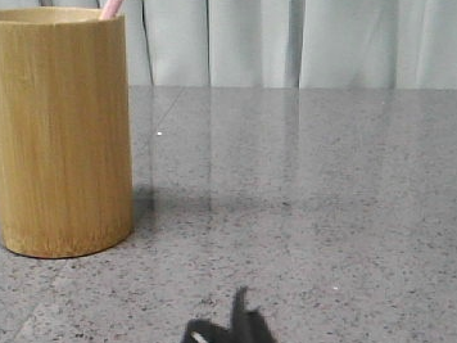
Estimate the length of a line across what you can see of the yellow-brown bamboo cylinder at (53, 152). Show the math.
Real size ≈ 14.9 cm
Endpoints: (47, 8), (59, 257)
Size in pixels = √((59 - 47)² + (257 - 8)²) = 249 px
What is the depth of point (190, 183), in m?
0.469
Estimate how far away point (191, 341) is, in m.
0.102
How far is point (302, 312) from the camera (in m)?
0.305
